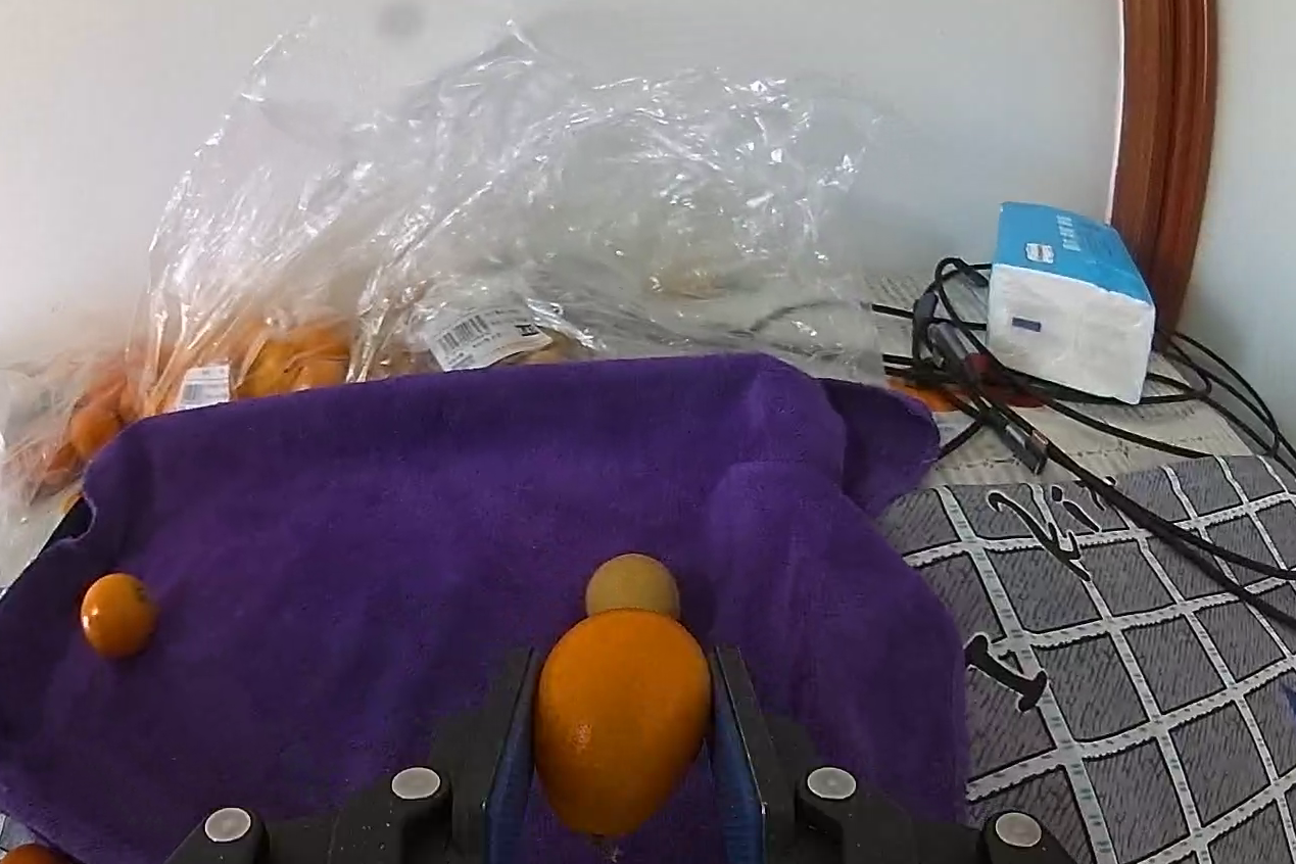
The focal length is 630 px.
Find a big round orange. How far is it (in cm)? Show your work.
Location: (624, 691)
Opposite edges: (535, 708), (702, 737)
Size in the image = √((702 - 535)² + (737 - 708)²) = 169 px
Physical size ≈ 2.8 cm
Distance = focal length · physical size / size in the image = 630 · 2.8 / 169 = 10.4 cm
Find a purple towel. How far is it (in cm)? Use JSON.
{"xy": [341, 558], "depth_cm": 21.8}
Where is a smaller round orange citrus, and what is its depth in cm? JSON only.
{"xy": [120, 613], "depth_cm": 18.0}
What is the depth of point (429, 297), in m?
0.283
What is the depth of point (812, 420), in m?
0.198
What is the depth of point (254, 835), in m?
0.060
